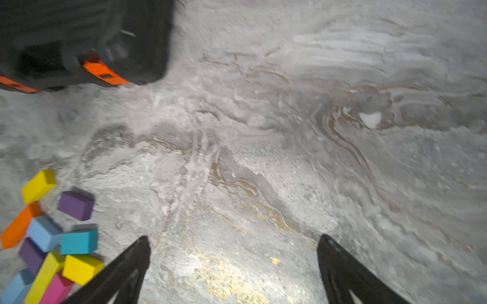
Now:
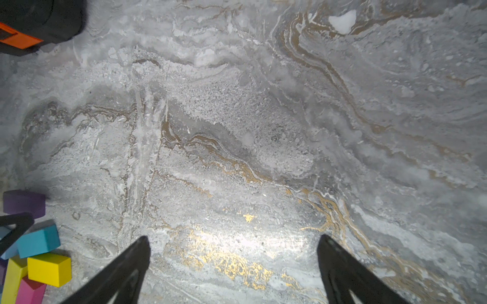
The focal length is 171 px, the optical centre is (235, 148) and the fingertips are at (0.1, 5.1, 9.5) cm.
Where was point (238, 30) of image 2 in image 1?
[286, 106]
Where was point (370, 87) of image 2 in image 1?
[389, 173]
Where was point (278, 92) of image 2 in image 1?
[313, 160]
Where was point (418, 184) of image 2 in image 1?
[427, 263]
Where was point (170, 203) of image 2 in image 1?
[207, 232]
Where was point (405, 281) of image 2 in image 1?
out of view
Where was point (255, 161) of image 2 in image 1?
[287, 212]
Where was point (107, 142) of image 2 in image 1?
[161, 168]
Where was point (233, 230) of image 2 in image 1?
[259, 269]
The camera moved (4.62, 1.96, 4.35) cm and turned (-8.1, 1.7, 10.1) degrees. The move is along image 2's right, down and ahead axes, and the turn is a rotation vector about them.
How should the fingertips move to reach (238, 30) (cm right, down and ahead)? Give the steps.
Same point in image 1: (286, 106)
Lens distortion: small, but non-square pixels can throw off triangulation
Depth: about 17.9 cm
Right of the camera: about 0.2 cm
Down from the camera: about -11.6 cm
From the fingertips = (right, down, depth) - fingertips = (0.2, -11.6, 17.9) - (0.1, 5.1, 9.5) = (0.1, -16.7, 8.4) cm
If I closed now, would that point be between the fingertips? no
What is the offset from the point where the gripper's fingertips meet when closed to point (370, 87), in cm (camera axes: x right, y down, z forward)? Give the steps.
Same point in image 1: (389, 173)
Lens distortion: small, but non-square pixels can throw off triangulation
Depth: about 15.3 cm
Right of the camera: about 12.1 cm
Down from the camera: about -5.1 cm
From the fingertips = (right, down, depth) - fingertips = (12.1, -5.1, 15.3) - (0.1, 5.1, 9.5) = (12.0, -10.2, 5.8) cm
If I closed now, would that point be between the fingertips? no
